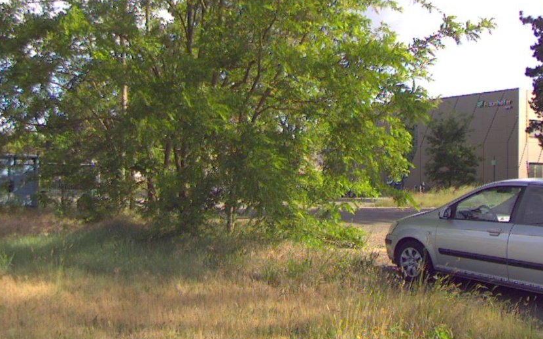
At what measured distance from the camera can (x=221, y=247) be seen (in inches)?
383

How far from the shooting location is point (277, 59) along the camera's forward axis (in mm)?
8996

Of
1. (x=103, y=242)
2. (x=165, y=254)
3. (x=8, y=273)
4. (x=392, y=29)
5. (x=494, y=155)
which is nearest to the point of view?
(x=8, y=273)

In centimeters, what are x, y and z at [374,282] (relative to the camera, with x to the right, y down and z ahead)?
(120, 128, 774)

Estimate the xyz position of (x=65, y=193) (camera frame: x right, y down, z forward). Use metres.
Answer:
(-5.24, 0.57, 15.94)

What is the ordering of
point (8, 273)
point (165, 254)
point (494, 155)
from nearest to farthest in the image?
point (8, 273)
point (165, 254)
point (494, 155)

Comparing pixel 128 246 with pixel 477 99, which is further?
pixel 477 99

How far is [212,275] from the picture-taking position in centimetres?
824

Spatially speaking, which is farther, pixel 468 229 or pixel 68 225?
pixel 68 225

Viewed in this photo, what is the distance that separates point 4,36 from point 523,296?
8.93m

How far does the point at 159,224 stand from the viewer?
10.5 meters

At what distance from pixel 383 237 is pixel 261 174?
2090 mm

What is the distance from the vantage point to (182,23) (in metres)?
12.9

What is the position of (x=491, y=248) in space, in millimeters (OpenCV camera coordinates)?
(2667, 927, 8117)

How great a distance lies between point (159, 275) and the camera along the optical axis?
27.3 feet

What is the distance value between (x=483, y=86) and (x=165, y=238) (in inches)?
2441

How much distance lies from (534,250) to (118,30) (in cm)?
694

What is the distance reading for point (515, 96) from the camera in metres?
64.2

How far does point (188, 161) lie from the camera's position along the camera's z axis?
11.6m

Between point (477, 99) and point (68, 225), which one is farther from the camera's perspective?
point (477, 99)

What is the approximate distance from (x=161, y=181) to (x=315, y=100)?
2.83 meters

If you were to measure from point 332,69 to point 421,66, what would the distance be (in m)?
4.29

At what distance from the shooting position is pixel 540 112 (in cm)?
5551
